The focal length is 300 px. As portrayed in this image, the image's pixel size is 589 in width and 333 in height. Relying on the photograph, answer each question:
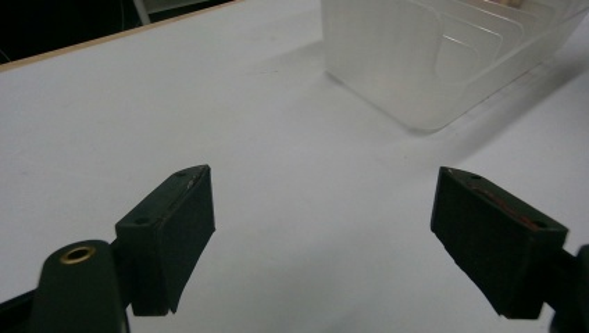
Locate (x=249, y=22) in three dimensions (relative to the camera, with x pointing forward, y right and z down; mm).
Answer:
(370, -54, -177)

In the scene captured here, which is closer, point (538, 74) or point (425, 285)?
point (425, 285)

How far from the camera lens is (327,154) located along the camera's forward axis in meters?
0.221

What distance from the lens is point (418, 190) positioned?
197mm

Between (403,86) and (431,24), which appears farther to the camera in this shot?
(403,86)

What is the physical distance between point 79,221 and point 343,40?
0.228 meters

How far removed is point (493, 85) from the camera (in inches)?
9.43

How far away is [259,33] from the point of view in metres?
0.349

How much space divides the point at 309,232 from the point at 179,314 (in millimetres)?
81

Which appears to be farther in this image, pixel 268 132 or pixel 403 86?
pixel 268 132

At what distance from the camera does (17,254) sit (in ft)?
0.582

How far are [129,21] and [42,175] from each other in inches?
58.76

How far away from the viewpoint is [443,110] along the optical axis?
0.209 meters

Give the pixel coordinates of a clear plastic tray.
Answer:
(388, 63)

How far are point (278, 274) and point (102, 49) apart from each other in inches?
13.13

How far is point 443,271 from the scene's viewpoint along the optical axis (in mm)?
162

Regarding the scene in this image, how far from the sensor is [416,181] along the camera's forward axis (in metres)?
0.202

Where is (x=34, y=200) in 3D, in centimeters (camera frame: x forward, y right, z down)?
(20.4, -17.7, 2.4)
